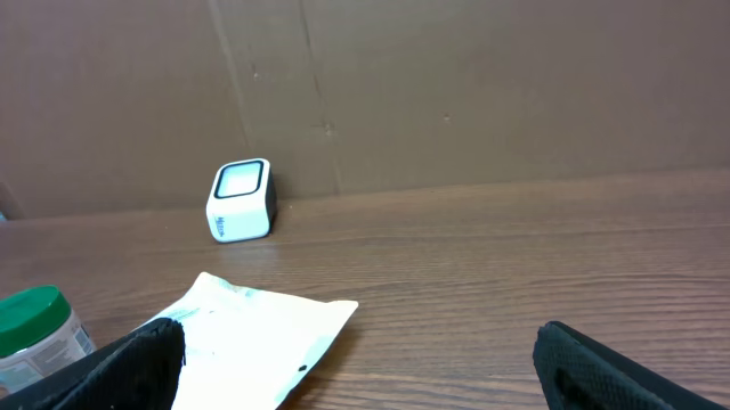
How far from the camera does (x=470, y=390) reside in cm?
27.5

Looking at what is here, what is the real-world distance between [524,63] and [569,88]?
75 millimetres

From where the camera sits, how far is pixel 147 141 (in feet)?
2.254

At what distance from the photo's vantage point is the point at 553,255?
0.405 metres

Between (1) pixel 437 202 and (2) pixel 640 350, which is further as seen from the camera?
(1) pixel 437 202

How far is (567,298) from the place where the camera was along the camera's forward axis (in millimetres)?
343

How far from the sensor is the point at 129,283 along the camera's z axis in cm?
49.7

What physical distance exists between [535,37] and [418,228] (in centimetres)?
30.7

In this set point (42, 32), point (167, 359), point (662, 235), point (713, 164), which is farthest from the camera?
point (42, 32)

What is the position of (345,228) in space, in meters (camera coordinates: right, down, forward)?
(-0.024, 0.036, 0.541)

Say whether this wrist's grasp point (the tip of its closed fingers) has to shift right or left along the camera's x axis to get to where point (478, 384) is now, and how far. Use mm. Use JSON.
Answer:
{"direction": "right", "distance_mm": 89}

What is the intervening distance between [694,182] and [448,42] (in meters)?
0.382

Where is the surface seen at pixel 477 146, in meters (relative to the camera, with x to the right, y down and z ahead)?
(0.181, -0.090, 0.579)

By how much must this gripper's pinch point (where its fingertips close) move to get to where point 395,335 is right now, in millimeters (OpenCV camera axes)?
(31, 86, 243)

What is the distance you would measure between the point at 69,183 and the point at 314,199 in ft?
1.783

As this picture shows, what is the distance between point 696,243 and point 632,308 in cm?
13.9

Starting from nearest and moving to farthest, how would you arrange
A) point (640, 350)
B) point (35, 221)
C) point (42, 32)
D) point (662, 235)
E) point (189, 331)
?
1. point (640, 350)
2. point (189, 331)
3. point (662, 235)
4. point (42, 32)
5. point (35, 221)

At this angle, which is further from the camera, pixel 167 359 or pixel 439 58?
pixel 439 58

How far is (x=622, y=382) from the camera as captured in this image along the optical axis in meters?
0.065

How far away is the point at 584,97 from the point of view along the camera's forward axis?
1.715ft

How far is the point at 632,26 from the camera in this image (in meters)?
0.477

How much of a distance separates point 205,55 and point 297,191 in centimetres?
26.9

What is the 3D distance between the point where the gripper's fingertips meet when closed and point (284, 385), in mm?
207

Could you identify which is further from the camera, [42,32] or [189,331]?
[42,32]

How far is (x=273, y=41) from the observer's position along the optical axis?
1.863 feet

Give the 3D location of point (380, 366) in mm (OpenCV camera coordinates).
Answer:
(16, 136, 309)

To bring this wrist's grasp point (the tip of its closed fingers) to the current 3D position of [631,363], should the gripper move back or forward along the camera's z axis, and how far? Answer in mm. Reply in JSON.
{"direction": "back", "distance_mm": 26}
